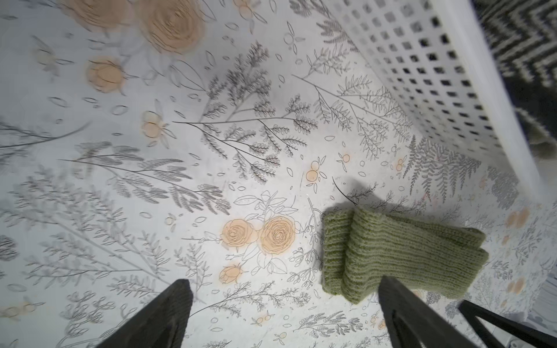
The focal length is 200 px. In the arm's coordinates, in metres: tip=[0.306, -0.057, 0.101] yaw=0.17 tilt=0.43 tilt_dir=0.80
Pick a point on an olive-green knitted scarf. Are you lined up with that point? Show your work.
Olive-green knitted scarf: at (374, 245)
Going straight down, the gripper lands at: (246, 211)
Gap right in the picture ≈ 0.122 m
Gap up in the picture ≈ -0.039 m
Picture right, in the arm's axes = (cos(yaw), sin(yaw)) = (cos(0.17), sin(0.17)) = (0.986, 0.169)
Picture up, in the arm's axes = (-sin(yaw), cos(yaw)) = (-0.169, 0.986)
Move = gap right * picture right + gap up * picture up = 0.122 * (0.986, 0.169) + (-0.039) * (-0.169, 0.986) = (0.127, -0.018) m
Goal = tip + move = (0.306, -0.057) + (0.127, -0.018) = (0.433, -0.075) m
Length of the move = sqrt(0.127^2 + (-0.018)^2) = 0.128 m
Lined up (within 0.02 m)? 0.128 >= 0.02, so no
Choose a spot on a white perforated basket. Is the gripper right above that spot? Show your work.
White perforated basket: at (420, 42)
Going straight down, the gripper lands at: (246, 211)
Gap right in the picture ≈ 0.095 m
Gap up in the picture ≈ 0.117 m
Picture right, in the arm's axes = (cos(yaw), sin(yaw)) = (cos(0.17), sin(0.17)) = (0.986, 0.169)
Picture up, in the arm's axes = (-sin(yaw), cos(yaw)) = (-0.169, 0.986)
Move = gap right * picture right + gap up * picture up = 0.095 * (0.986, 0.169) + 0.117 * (-0.169, 0.986) = (0.074, 0.131) m
Goal = tip + move = (0.306, -0.057) + (0.074, 0.131) = (0.380, 0.074) m
Length of the move = sqrt(0.074^2 + 0.131^2) = 0.150 m
Lined up (within 0.02 m)? 0.150 >= 0.02, so no
